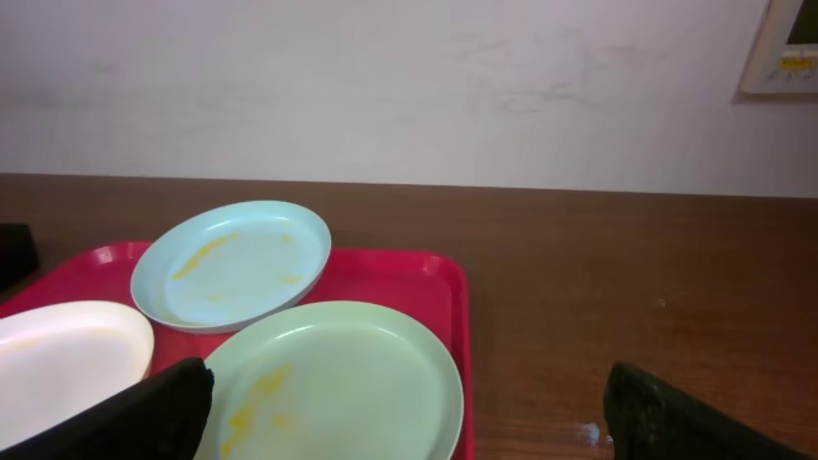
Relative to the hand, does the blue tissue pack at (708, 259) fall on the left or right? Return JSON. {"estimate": null}
